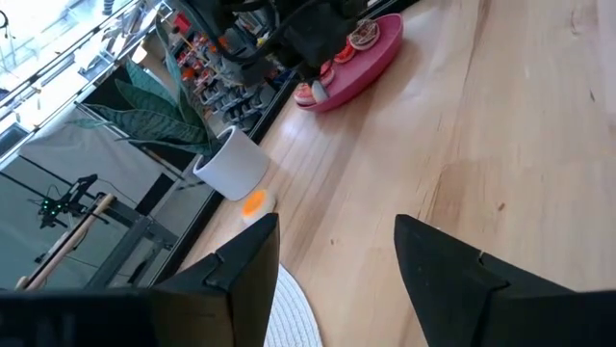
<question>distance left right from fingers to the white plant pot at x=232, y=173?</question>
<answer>0.124 meters to the left</answer>
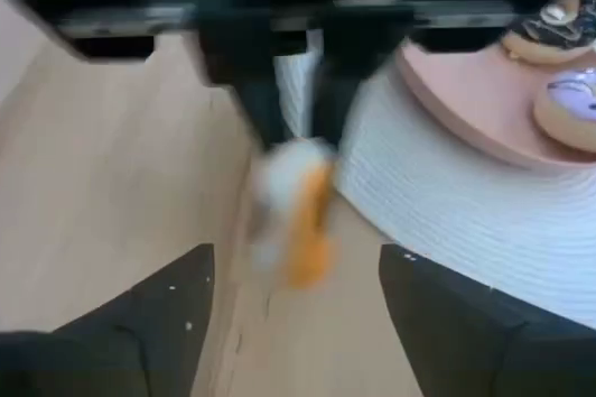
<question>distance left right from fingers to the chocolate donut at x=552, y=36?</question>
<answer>0.210 meters to the right</answer>
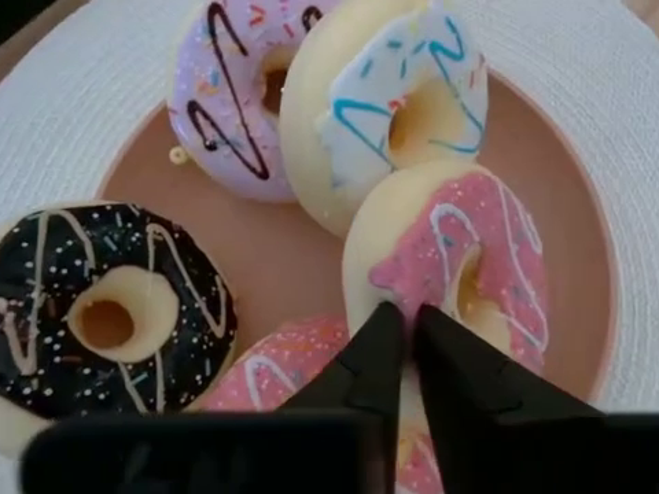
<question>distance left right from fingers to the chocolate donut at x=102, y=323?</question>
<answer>0.089 meters to the left</answer>
